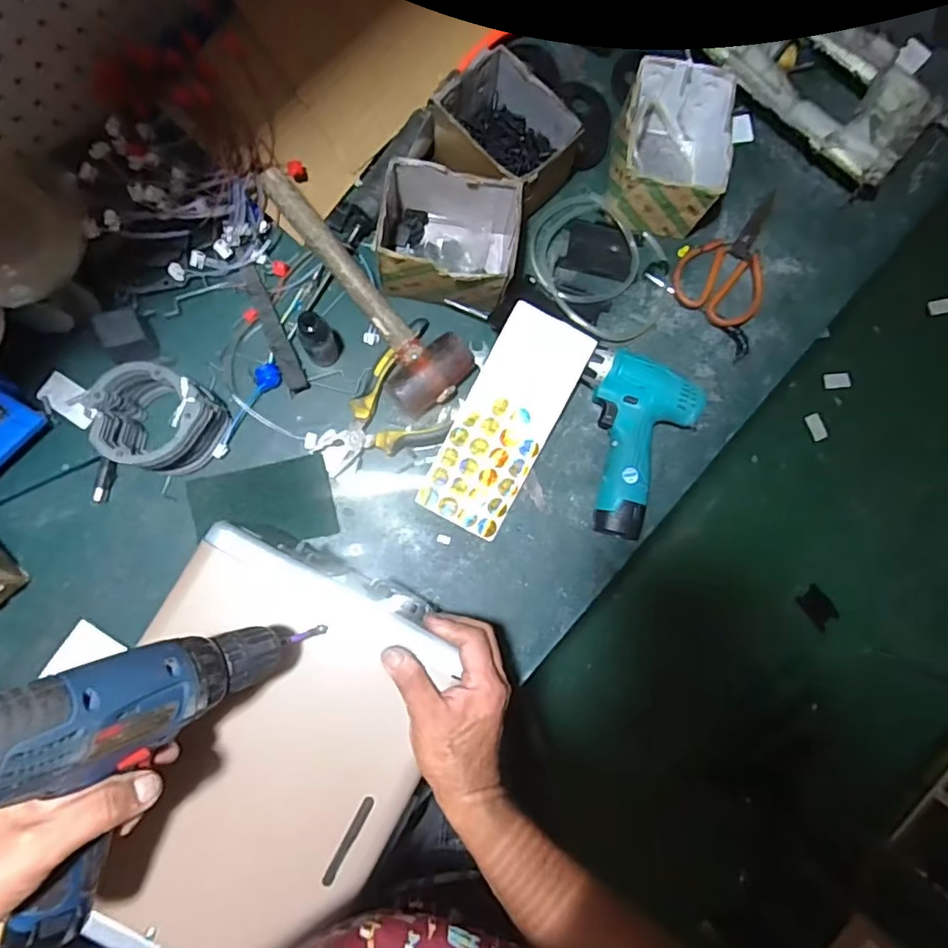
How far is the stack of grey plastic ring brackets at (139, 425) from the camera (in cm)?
58.7
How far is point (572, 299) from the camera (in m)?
0.65
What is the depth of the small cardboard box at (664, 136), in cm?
65.1
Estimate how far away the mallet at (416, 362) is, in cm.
60.3
